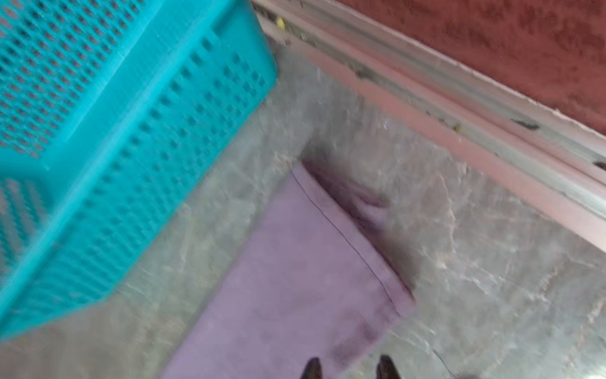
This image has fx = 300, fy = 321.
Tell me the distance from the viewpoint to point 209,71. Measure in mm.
~213mm.
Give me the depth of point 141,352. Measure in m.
~0.293m.
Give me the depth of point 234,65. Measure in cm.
~22.7cm.
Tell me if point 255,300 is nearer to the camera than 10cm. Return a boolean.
False
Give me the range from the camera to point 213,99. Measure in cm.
~23.4cm.
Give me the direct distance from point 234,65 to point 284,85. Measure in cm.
~6.0cm.
